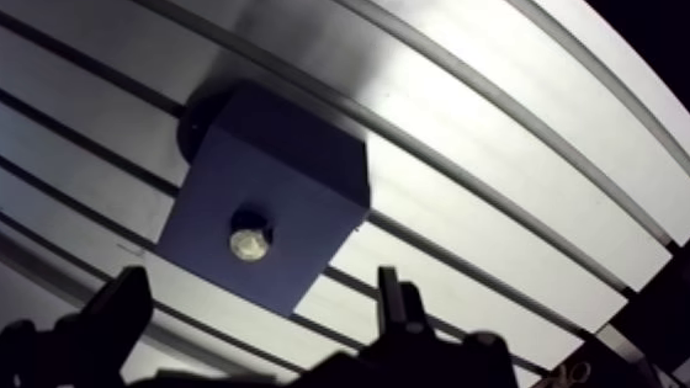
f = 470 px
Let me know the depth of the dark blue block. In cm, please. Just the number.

18.8

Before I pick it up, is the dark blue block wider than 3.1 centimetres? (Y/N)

Y

